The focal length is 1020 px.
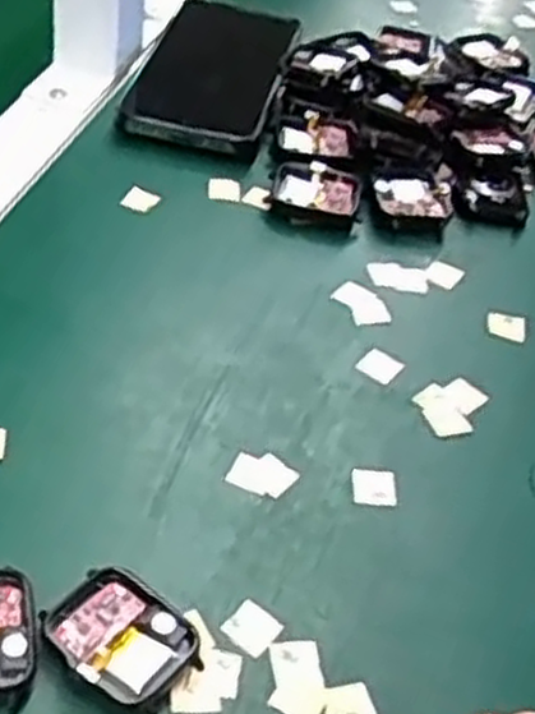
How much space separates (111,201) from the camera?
0.491 metres

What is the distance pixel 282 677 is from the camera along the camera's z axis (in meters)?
0.327

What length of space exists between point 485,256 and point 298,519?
0.655 feet

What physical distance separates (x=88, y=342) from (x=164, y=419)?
52mm

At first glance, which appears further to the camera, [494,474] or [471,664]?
[494,474]

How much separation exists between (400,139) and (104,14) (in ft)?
0.581

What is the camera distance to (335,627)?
1.128ft

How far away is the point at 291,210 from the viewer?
497 mm

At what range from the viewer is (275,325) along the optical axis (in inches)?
17.89

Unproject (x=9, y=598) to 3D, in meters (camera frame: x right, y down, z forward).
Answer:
(-0.083, 0.078, 0.320)

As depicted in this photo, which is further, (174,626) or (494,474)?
(494,474)

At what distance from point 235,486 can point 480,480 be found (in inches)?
3.84

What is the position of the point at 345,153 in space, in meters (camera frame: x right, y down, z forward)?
(0.041, -0.108, 0.552)

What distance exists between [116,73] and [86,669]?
0.382 meters

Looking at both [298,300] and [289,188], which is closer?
[298,300]

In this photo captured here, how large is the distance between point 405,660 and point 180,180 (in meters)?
0.275

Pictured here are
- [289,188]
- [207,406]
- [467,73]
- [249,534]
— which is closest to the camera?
[249,534]

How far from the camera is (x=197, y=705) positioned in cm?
31.3

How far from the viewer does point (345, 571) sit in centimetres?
36.1

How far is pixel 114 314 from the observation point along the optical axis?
43.5cm

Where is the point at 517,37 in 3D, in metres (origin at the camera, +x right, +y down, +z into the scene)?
(0.161, -0.207, 0.682)

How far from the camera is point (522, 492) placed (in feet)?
1.318

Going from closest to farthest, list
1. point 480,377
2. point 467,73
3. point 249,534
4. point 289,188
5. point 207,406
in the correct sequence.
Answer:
point 249,534
point 207,406
point 480,377
point 289,188
point 467,73
